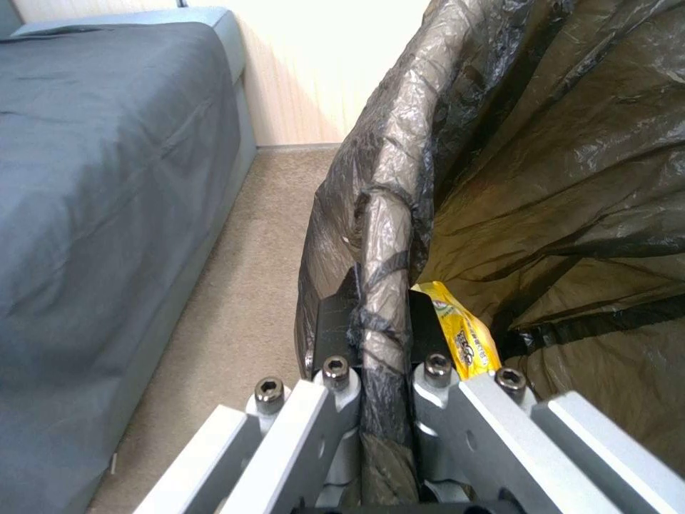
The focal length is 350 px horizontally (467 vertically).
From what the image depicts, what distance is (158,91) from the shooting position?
55.2 centimetres

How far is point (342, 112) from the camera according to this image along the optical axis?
0.918 metres

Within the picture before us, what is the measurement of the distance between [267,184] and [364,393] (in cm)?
84.9

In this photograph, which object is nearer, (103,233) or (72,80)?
(103,233)

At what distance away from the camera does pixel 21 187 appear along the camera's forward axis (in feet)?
1.286

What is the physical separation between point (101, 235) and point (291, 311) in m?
0.319

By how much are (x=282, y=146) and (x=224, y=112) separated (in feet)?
0.920

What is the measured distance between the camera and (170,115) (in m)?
0.563

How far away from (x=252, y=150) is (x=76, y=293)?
2.072 feet

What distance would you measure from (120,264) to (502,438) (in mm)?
503

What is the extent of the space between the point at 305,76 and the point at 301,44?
58 millimetres

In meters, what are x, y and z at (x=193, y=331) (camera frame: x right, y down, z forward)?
(-0.281, 0.102, 0.656)

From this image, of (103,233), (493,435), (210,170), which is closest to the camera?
(493,435)

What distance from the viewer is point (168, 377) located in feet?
1.983

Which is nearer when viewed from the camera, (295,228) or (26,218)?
(26,218)

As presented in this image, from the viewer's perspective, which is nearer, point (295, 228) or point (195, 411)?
point (195, 411)

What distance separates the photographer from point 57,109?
0.513 m

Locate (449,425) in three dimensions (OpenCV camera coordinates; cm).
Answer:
(2.8, 3.3, 9.1)

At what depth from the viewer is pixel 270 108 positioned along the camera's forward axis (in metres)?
0.936

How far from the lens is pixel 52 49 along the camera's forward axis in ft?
2.264

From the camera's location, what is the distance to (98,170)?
43.7 cm

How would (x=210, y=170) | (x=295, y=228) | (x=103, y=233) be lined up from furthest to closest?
(x=295, y=228) > (x=210, y=170) > (x=103, y=233)

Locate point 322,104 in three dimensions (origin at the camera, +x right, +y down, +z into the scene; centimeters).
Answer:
(-4.9, -30.5, 91.3)
